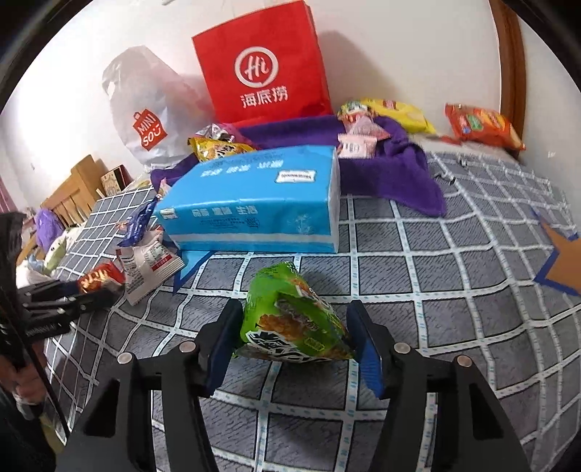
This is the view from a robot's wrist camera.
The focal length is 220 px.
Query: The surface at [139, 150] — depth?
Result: 41.5cm.
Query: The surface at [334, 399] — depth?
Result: 9.4cm.
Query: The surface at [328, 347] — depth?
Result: 9.5cm.
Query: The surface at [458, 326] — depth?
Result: 10.7cm.
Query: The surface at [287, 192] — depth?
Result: 14.1cm.
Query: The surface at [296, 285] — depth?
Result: 9.6cm.
